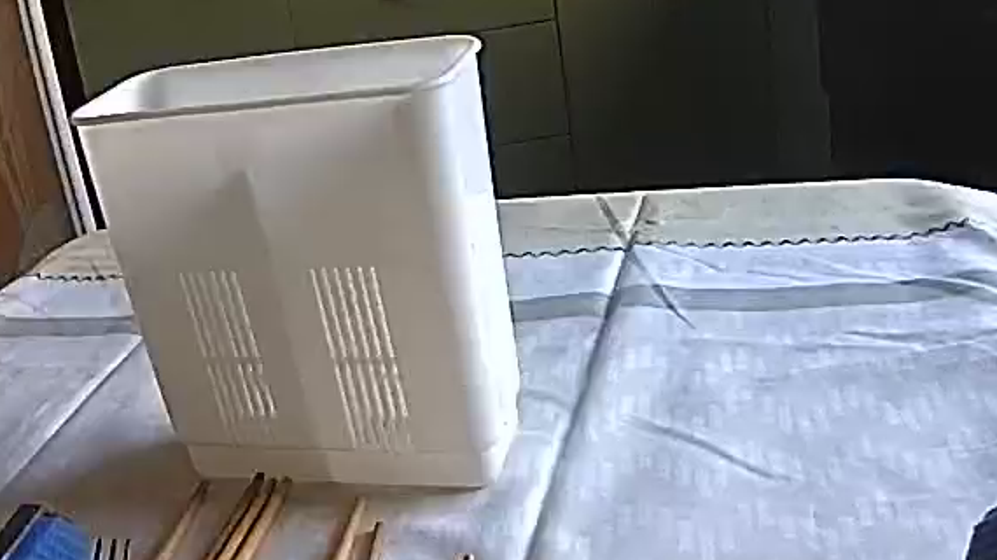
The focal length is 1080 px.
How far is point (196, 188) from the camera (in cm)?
35.5
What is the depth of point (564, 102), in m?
1.971
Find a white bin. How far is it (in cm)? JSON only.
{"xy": [305, 233], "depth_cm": 35.4}
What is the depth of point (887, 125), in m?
1.536
